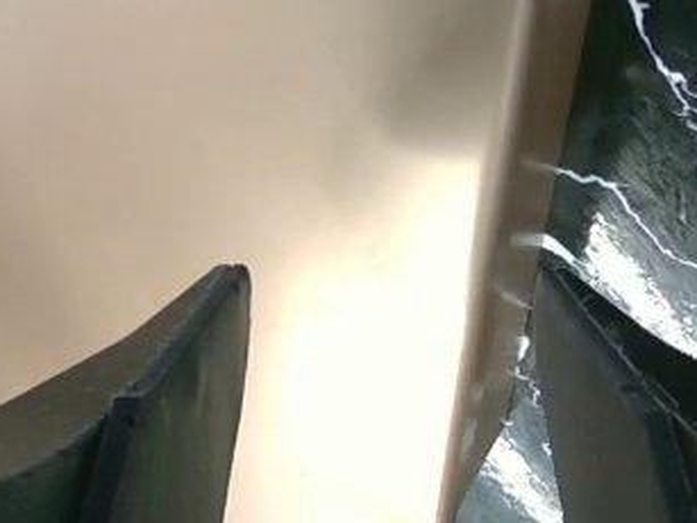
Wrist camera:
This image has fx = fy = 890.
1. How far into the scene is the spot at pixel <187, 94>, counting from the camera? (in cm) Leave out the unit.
19.1
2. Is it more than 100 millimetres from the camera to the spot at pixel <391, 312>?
Yes.
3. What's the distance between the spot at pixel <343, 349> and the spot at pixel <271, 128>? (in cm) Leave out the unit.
5.3
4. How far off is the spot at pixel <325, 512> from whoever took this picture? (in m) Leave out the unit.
0.230
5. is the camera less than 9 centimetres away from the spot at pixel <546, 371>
No.
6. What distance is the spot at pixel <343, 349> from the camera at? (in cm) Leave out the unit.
20.3
